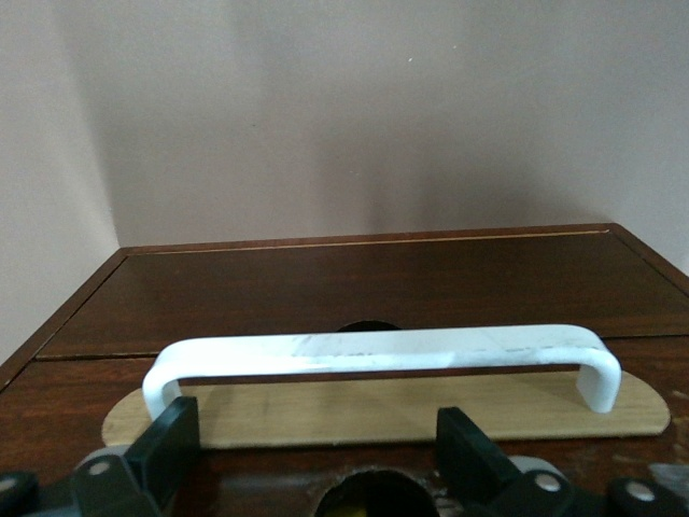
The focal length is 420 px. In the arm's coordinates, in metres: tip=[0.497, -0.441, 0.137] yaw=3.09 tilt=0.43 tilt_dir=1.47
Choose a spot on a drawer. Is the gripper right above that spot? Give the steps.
Drawer: at (378, 405)
Spot straight below the gripper: (321, 420)
Gap right in the picture ~ 0.023 m
Gap up in the picture ~ 0.009 m
Picture right, in the arm's axes = (cos(yaw), sin(yaw)) = (cos(3.09), sin(3.09)) = (-0.999, 0.052)
Picture up, in the arm's axes = (-sin(yaw), cos(yaw)) = (-0.052, -0.999)
Move = gap right * picture right + gap up * picture up = 0.023 * (-0.999, 0.052) + 0.009 * (-0.052, -0.999) = (-0.023, -0.008) m
New position = tip + move = (0.497, -0.441) + (-0.023, -0.008) = (0.474, -0.449) m
Length of the move = sqrt((-0.023)**2 + (-0.008)**2) = 0.024 m
Lined up (within 0.02 m)? 0.024 >= 0.02, so no
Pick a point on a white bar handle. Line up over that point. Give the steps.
White bar handle: at (382, 355)
Spot straight below the gripper: (321, 420)
Gap right in the picture ~ 0.023 m
Gap up in the picture ~ 0.042 m
Picture right, in the arm's axes = (cos(yaw), sin(yaw)) = (cos(3.09), sin(3.09)) = (-0.999, 0.052)
Picture up, in the arm's axes = (-sin(yaw), cos(yaw)) = (-0.052, -0.999)
Move = gap right * picture right + gap up * picture up = 0.023 * (-0.999, 0.052) + 0.042 * (-0.052, -0.999) = (-0.025, -0.041) m
New position = tip + move = (0.497, -0.441) + (-0.025, -0.041) = (0.472, -0.482) m
Length of the move = sqrt((-0.025)**2 + (-0.041)**2) = 0.048 m
Already lined up (within 0.02 m)? 0.048 >= 0.02, so no
